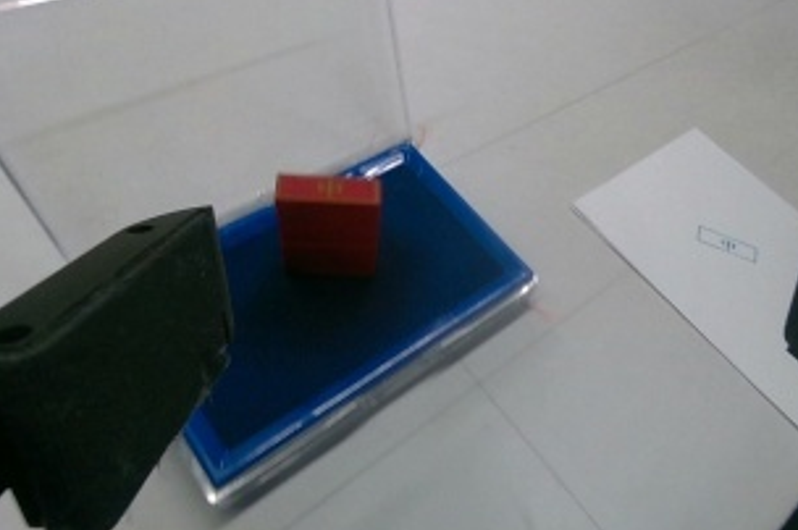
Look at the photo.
Q1. Which side of the block at (326, 224) would I tap, left or right as seen in the image, to move it farther from the card at (725, 274)?
A1. right

Q2. After turning the image a quarter turn clockwise, would the card at (725, 274) sit below or above the block at (326, 224)?
A2. below

